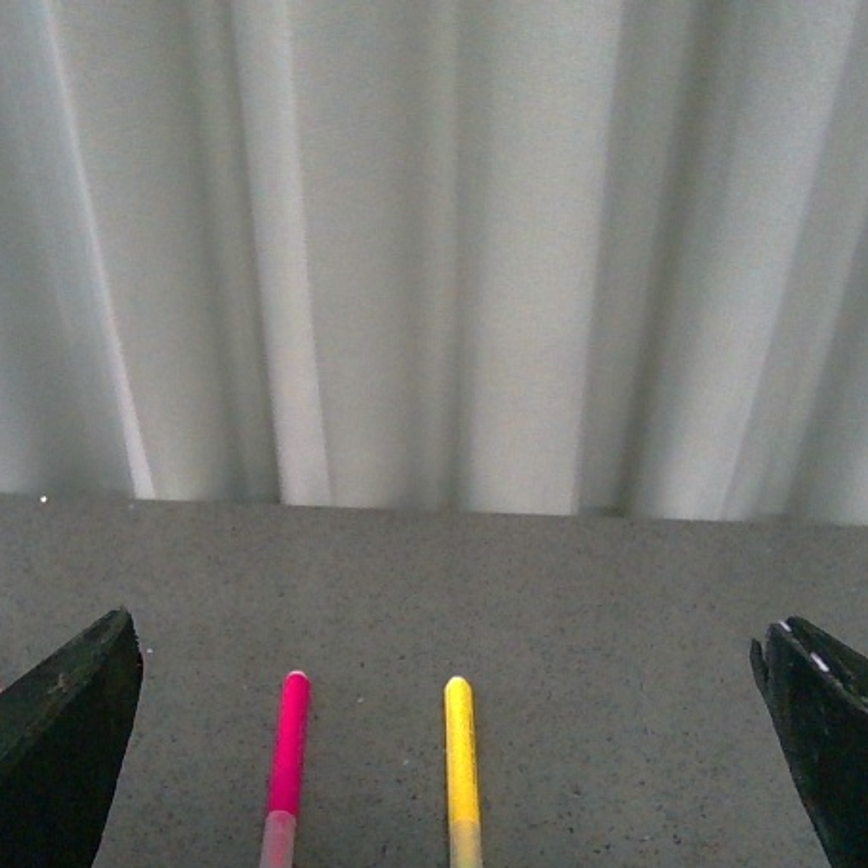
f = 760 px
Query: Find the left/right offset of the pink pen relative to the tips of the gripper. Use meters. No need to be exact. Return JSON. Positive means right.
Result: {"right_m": -0.06}
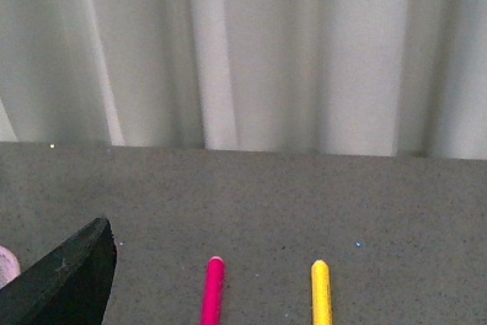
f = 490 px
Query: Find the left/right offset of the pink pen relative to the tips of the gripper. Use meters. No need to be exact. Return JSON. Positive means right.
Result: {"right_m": -0.06}
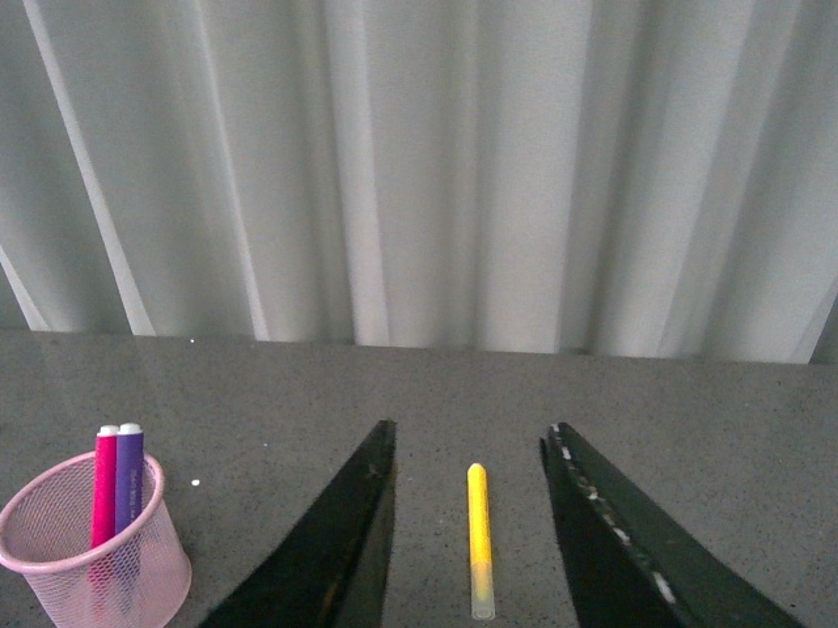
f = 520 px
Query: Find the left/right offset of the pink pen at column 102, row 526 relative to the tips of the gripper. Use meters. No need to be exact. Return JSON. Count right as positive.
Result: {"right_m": -0.20}
